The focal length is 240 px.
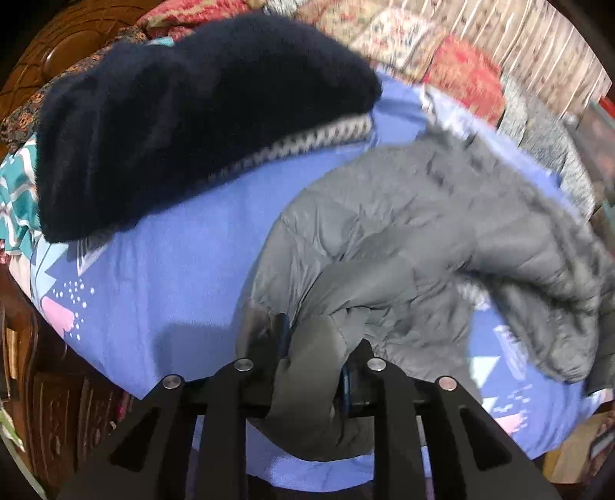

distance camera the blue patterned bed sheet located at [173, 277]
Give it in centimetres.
Roughly 20.0 centimetres from the viewpoint.
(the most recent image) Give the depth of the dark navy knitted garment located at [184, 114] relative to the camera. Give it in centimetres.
It's roughly 17.6 centimetres from the lens.
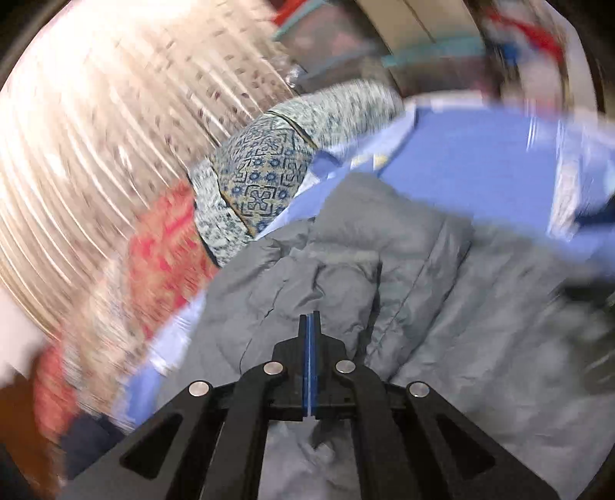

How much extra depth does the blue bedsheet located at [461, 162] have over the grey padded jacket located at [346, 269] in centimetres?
8.7 centimetres farther.
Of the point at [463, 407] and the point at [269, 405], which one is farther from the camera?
The point at [463, 407], it's more distant.
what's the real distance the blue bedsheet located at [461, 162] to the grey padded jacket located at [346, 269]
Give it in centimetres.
Just about 28.3 centimetres.
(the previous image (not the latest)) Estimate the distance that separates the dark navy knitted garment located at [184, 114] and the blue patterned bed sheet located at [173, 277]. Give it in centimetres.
approx 16.0 centimetres
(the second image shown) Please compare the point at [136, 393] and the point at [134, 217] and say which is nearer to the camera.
The point at [136, 393], I think.
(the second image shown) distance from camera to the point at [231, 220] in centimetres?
Around 44.4 centimetres.
